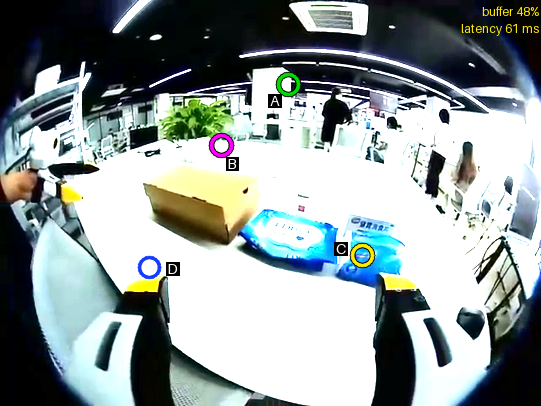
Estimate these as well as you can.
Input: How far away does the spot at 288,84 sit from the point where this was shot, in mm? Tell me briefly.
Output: About 5141 mm.
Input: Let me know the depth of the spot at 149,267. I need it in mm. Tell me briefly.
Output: Close to 275 mm.
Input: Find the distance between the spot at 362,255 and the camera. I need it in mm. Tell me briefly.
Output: Somewhere near 272 mm.
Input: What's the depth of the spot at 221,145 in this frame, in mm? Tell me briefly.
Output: Roughly 1218 mm.
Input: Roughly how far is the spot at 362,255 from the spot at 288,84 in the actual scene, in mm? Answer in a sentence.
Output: That's roughly 6349 mm.
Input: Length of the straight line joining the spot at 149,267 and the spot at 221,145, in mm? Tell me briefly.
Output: Just about 1088 mm.
